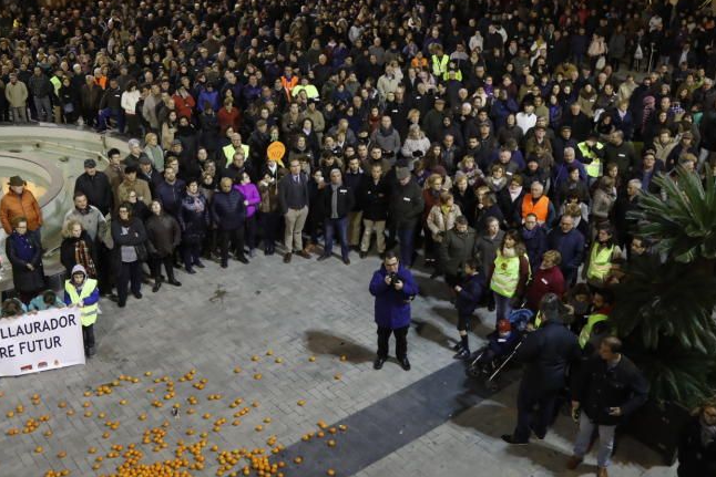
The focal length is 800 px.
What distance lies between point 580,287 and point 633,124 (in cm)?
733

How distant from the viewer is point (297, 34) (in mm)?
23089

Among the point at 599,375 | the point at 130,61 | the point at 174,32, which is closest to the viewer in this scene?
the point at 599,375

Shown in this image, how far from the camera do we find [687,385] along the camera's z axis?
8601 mm

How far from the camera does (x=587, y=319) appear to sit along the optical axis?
9454 mm

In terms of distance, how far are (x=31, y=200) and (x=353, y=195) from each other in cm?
510

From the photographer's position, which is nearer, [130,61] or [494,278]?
[494,278]

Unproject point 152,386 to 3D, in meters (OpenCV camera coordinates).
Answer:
(-2.62, 1.89, 10.11)

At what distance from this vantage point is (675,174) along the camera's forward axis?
43.7 ft

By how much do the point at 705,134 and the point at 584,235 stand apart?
205 inches

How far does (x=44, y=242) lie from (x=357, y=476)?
25.3ft

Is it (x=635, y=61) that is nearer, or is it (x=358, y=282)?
(x=358, y=282)

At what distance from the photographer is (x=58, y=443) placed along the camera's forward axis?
9080mm

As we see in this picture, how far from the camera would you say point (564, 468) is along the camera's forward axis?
8.94m

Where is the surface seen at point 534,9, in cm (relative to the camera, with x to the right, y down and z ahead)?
(600, -781, 2718)

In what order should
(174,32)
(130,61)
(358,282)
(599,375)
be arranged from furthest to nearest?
(174,32), (130,61), (358,282), (599,375)

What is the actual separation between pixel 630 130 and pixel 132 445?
36.0 feet

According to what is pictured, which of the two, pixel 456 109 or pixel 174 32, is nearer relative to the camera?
pixel 456 109

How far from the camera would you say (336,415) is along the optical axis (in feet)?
31.8

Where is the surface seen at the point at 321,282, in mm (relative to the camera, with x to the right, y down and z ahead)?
(-580, 699, 12710)

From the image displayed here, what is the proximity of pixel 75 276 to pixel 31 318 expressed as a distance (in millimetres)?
760

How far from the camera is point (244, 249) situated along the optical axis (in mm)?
13368

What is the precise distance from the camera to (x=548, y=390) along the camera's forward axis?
8.81 meters
